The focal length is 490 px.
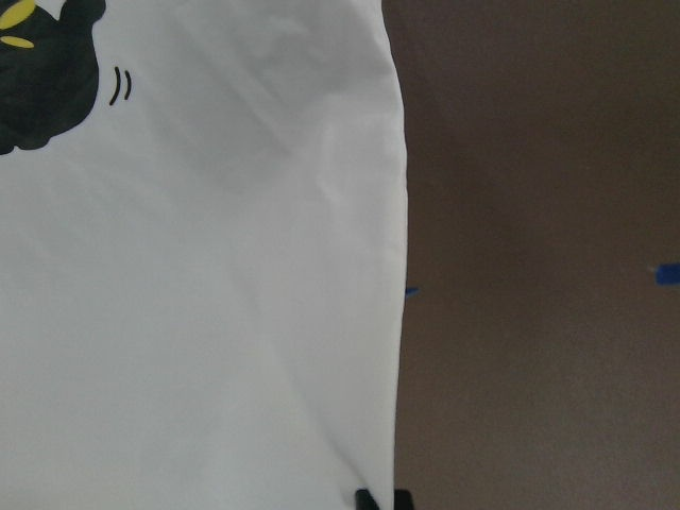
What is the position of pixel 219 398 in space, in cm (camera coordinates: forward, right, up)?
(27.2, -6.8, -8.1)

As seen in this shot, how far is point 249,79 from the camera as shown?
0.269 metres

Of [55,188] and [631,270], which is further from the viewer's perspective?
[55,188]

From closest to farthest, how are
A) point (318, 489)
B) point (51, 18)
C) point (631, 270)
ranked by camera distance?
point (318, 489), point (631, 270), point (51, 18)

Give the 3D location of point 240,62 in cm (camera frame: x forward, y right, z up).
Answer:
(26.8, -5.5, 10.5)

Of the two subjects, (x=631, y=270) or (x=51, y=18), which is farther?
(x=51, y=18)

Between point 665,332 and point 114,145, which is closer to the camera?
point 665,332

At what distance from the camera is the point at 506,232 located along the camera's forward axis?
25.5 cm

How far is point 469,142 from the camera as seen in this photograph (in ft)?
0.830

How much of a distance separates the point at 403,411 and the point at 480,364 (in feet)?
0.166

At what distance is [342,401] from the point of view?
223 millimetres

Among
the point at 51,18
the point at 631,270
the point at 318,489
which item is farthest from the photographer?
the point at 51,18

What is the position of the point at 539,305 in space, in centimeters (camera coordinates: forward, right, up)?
(25.6, 10.3, -2.7)

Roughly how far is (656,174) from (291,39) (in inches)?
7.72

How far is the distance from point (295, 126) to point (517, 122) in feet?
0.377

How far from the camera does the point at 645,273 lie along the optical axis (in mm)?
244

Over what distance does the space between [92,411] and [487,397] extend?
226 mm

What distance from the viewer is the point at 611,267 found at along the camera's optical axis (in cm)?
24.7

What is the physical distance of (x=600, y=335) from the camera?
25.2 cm

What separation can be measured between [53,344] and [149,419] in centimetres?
7.6

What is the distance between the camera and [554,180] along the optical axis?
0.248 m

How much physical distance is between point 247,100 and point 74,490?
0.790 feet

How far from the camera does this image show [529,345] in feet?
0.850
